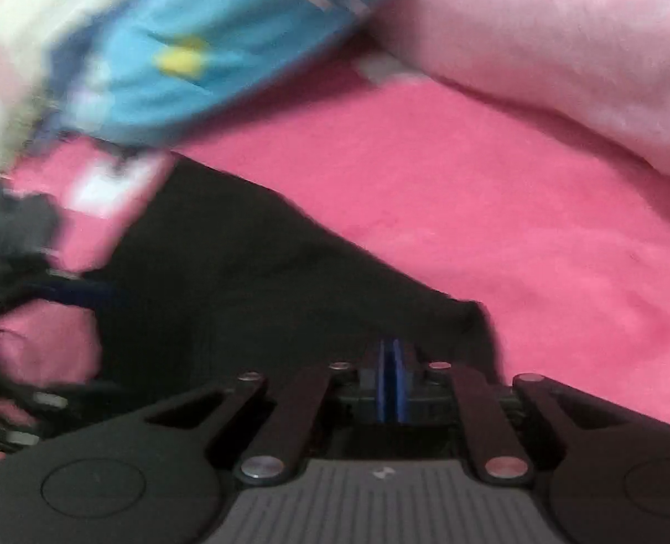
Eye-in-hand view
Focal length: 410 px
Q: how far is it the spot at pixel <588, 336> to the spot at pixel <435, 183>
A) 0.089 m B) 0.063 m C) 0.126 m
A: C)
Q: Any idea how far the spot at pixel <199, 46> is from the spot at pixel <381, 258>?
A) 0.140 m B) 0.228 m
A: B)
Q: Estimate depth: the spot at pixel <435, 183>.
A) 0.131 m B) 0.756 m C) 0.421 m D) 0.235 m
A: D)
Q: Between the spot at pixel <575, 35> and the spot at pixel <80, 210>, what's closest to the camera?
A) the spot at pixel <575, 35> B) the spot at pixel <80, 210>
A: A)
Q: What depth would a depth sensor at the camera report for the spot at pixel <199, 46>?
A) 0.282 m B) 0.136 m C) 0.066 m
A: A)
